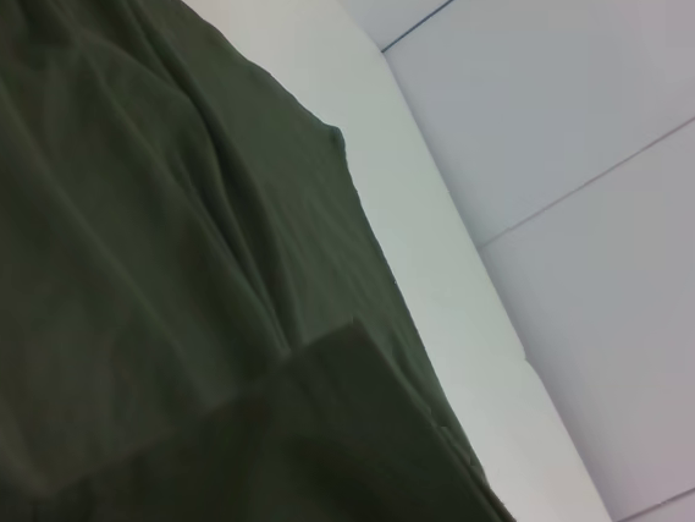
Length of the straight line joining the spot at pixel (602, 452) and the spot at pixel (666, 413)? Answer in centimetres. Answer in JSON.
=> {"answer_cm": 8.3}
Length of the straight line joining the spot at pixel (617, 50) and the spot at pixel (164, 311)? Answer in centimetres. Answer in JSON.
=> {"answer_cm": 88.4}
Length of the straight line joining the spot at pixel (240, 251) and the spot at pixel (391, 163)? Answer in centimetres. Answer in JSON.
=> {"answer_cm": 47.9}
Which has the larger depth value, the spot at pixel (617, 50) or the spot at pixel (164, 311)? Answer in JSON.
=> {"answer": "spot at pixel (617, 50)"}
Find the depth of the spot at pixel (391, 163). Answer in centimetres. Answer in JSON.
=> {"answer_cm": 82.2}
